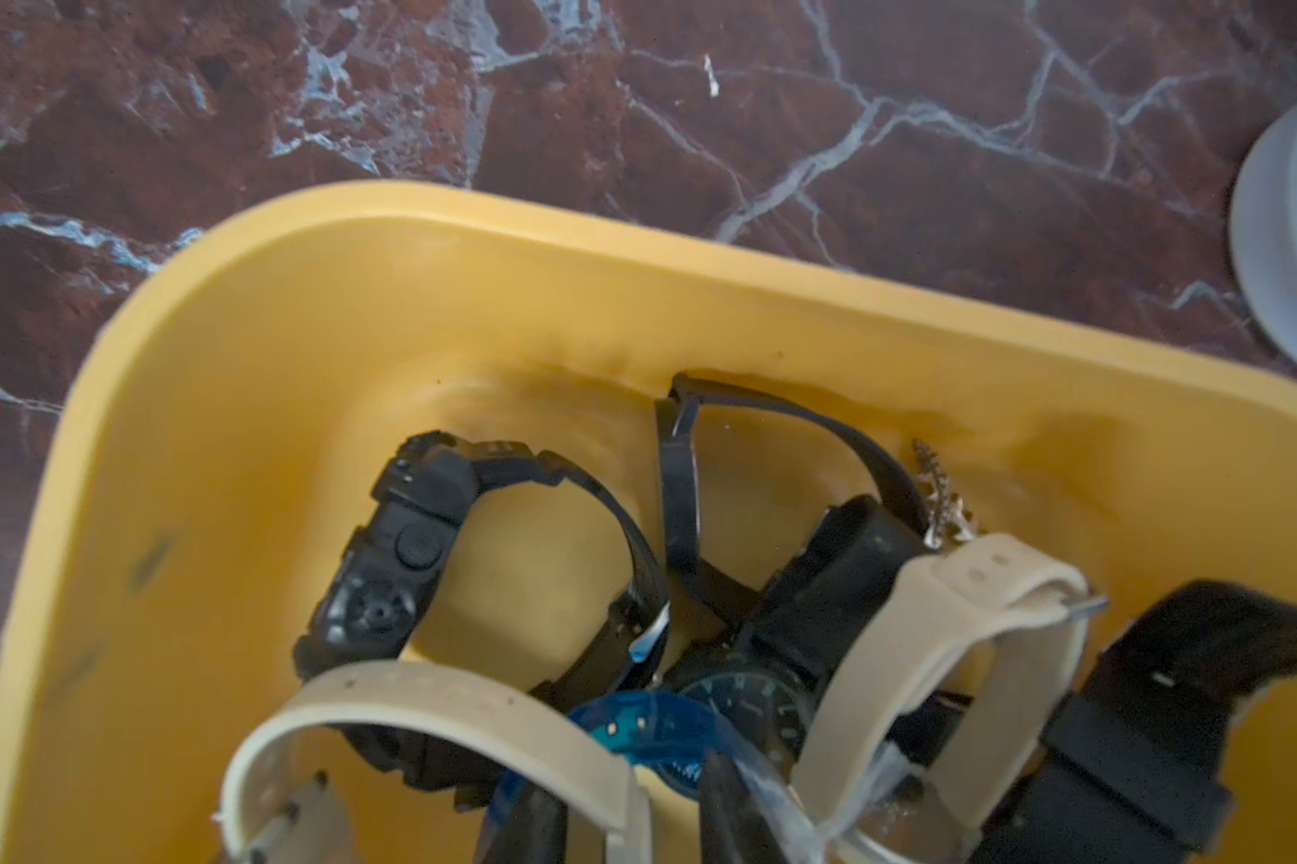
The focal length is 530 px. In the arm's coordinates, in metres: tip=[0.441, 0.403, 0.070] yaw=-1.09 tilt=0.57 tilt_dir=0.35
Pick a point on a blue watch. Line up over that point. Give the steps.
Blue watch: pixel (629, 725)
Going straight down, the gripper lands at: (633, 775)
Error right in the image ≈ 0.001 m
Error up in the image ≈ 0.003 m
Image right, in the arm's axes = (cos(yaw), sin(yaw)) = (cos(-1.09), sin(-1.09)) = (0.462, -0.887)
Image up, in the arm's axes = (-sin(yaw), cos(yaw)) = (0.887, 0.462)
Move = error right · image right + error up · image up = 0.001 · (0.462, -0.887) + 0.003 · (0.887, 0.462) = (0.003, 0.000) m
Target = tip + move = (0.441, 0.403) + (0.003, 0.000) = (0.444, 0.403) m
Length of the move = √(0.003² + 0.000²) = 0.003 m
Lined up already (within 0.02 m)? 0.003 < 0.02, so yes
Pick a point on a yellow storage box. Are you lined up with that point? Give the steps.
Yellow storage box: pixel (222, 408)
Going straight down, the gripper lands at: (633, 775)
Error right in the image ≈ -0.075 m
Error up in the image ≈ 0.061 m
Image right, in the arm's axes = (cos(yaw), sin(yaw)) = (cos(-1.09), sin(-1.09)) = (0.462, -0.887)
Image up, in the arm's axes = (-sin(yaw), cos(yaw)) = (0.887, 0.462)
Move = error right · image right + error up · image up = -0.075 · (0.462, -0.887) + 0.061 · (0.887, 0.462) = (0.019, 0.095) m
Target = tip + move = (0.441, 0.403) + (0.019, 0.095) = (0.460, 0.498) m
Length of the move = √(0.019² + 0.095²) = 0.097 m
Lined up (within 0.02 m)? 0.097 ≥ 0.02, so no
